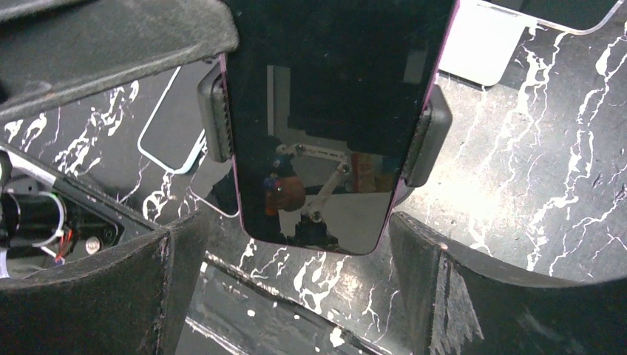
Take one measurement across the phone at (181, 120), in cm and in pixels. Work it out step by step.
Physical size ≈ 13.7 cm
Edge pixels: (158, 165), (212, 62)
Size in the image = √((212 − 158)² + (165 − 62)²) = 116 px
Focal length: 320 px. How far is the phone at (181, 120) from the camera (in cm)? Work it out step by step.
Depth = focal length × physical size / size in the image = 320 × 13.7 / 116 = 37.8 cm
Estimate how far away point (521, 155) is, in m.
0.307
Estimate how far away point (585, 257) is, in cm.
28.7
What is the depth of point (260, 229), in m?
0.159
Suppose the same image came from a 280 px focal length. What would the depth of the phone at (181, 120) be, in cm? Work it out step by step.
Depth = focal length × physical size / size in the image = 280 × 13.7 / 116 = 33.1 cm
